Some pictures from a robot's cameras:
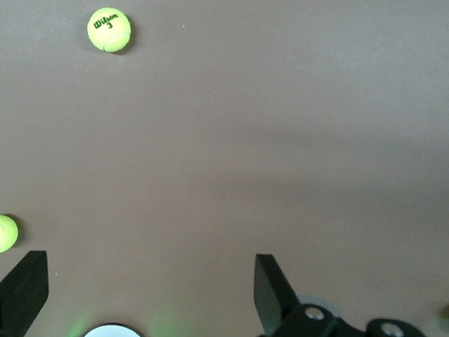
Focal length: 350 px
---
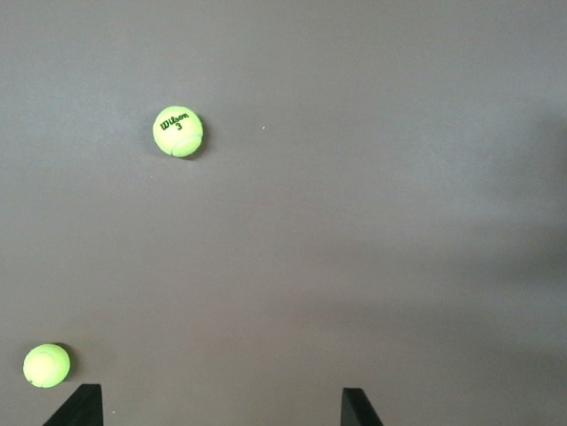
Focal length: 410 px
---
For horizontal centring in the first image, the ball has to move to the right.
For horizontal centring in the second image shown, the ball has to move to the right.
